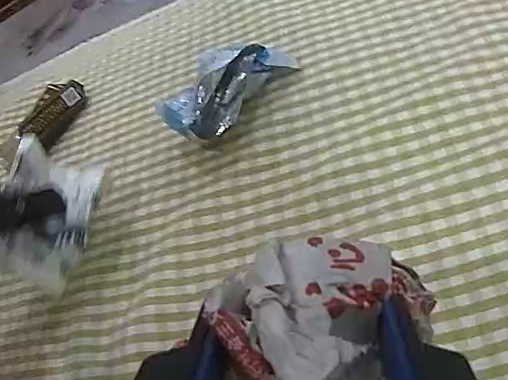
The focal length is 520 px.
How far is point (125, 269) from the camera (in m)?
0.288
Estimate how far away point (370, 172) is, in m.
0.268
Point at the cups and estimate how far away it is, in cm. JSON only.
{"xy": [74, 202], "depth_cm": 26.3}
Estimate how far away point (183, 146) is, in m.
0.326
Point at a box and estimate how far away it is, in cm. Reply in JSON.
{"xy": [52, 110], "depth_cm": 37.2}
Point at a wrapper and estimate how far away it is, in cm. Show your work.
Location: (225, 89)
Opposite edges: (176, 131), (266, 46)
Apparent size = sqrt((266 - 176)^2 + (131 - 46)^2) = 124 px
Actual size: about 7.6 cm
Distance from the camera = focal length * actual size / apparent size = 520 * 7.6 / 124 = 31.9 cm
